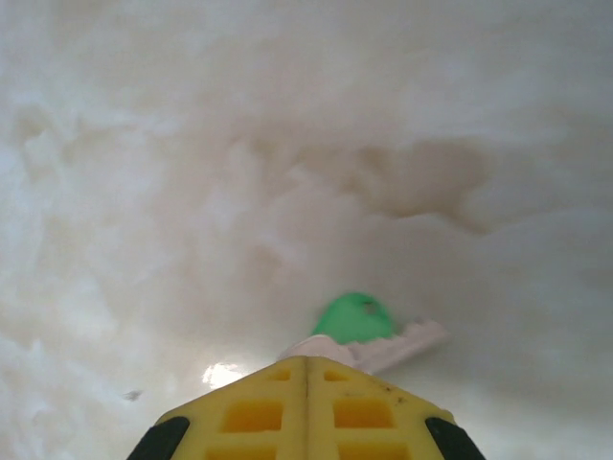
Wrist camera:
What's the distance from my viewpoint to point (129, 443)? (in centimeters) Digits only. 14
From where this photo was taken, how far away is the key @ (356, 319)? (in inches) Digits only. 5
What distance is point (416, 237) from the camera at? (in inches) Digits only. 5
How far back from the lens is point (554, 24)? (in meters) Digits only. 0.11
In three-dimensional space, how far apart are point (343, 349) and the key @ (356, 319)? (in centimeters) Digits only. 1
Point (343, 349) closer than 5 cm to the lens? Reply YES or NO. NO
